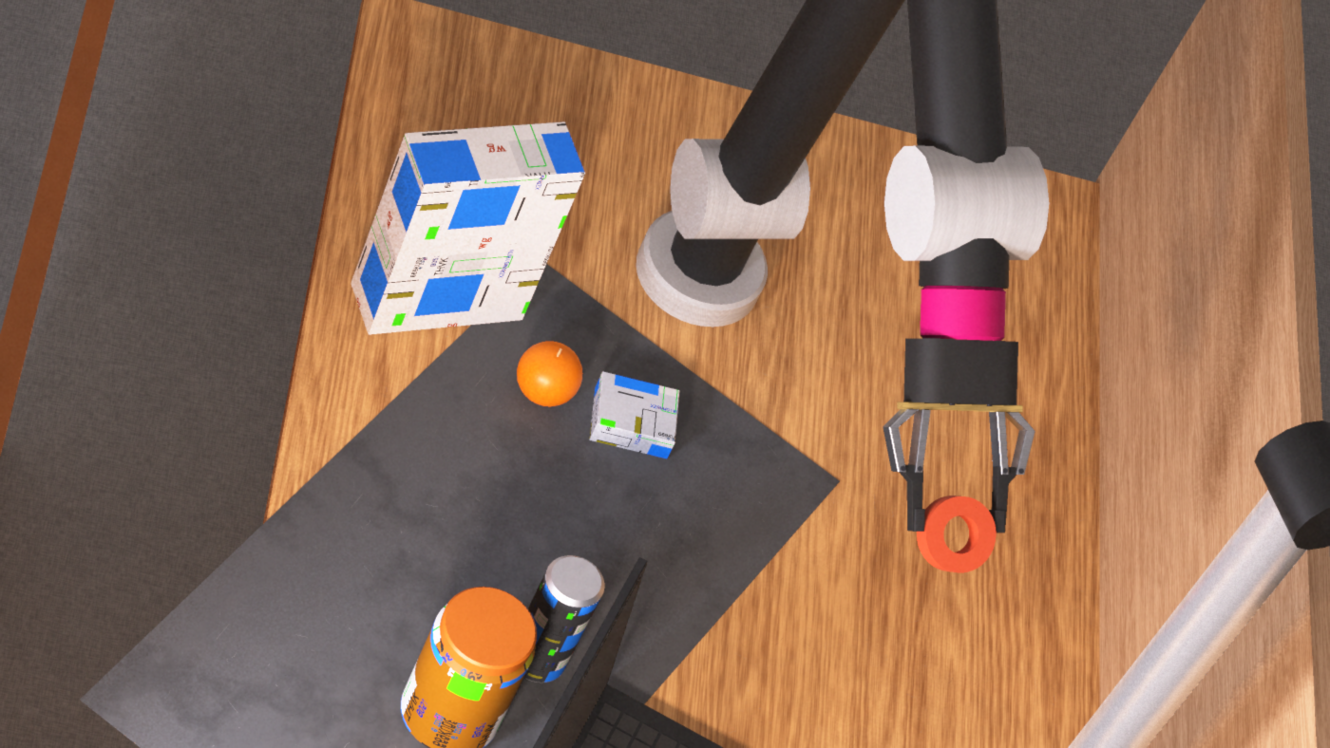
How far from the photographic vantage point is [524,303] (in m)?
3.305

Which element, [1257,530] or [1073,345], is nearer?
[1257,530]

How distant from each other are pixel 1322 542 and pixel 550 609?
0.750 meters

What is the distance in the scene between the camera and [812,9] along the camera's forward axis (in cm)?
306.4

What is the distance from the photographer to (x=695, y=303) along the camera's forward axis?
3363 millimetres

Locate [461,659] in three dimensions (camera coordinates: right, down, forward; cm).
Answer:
(-17.1, 23.9, 290.6)

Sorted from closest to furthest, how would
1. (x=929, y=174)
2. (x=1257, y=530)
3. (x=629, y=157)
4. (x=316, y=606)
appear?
(x=1257, y=530) → (x=929, y=174) → (x=316, y=606) → (x=629, y=157)

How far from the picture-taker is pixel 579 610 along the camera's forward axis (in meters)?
2.991

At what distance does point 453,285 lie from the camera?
3.240 meters

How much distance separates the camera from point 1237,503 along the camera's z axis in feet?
9.940

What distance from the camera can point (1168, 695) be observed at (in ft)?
8.871

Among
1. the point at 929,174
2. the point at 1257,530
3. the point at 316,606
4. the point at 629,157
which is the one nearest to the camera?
the point at 1257,530

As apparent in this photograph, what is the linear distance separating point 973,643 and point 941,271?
20.42 inches

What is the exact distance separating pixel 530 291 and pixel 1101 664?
2.117 ft

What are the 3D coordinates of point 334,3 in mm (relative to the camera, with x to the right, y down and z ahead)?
(-455, -512, 4789)

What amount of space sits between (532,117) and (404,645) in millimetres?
661

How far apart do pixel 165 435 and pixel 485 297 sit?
110.6cm

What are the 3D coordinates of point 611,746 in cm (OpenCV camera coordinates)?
(-4.7, 32.8, 305.3)

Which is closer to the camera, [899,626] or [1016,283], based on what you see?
[899,626]

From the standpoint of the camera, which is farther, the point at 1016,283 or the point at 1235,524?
the point at 1016,283

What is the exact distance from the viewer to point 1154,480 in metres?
3.261

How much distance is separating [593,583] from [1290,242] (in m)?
0.684

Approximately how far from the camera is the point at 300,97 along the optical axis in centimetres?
466.8
